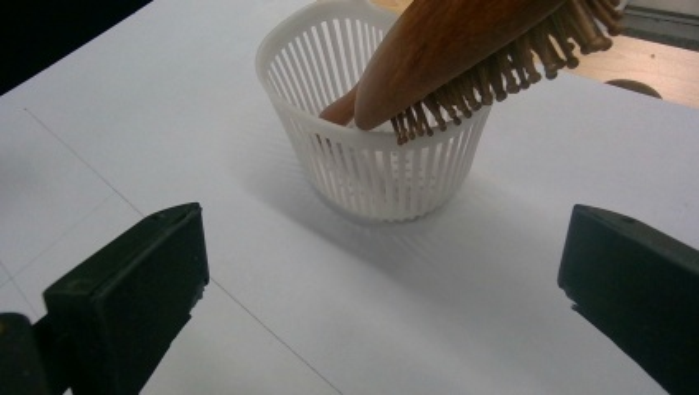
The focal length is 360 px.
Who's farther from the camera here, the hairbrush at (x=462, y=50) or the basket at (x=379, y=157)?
The basket.

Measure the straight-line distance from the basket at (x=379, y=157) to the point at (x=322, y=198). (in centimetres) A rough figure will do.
Roughly 9cm.

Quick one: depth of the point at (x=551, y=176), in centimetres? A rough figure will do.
Roughly 24cm.

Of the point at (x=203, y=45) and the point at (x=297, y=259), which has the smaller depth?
The point at (x=297, y=259).

